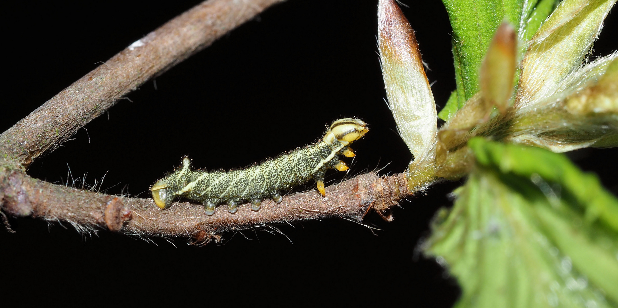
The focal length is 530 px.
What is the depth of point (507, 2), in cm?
3.3
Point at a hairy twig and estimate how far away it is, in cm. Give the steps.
Position in the image: (185, 212)
Opposite edges: (3, 209), (408, 193)
Apparent span = √((408 - 3)² + (209 - 193)²) = 405 px
Actual span ≈ 2.8 cm
Depth = focal length × actual span / apparent span = 530 × 2.8 / 405 = 3.7 cm
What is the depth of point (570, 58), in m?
0.032
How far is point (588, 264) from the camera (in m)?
0.024
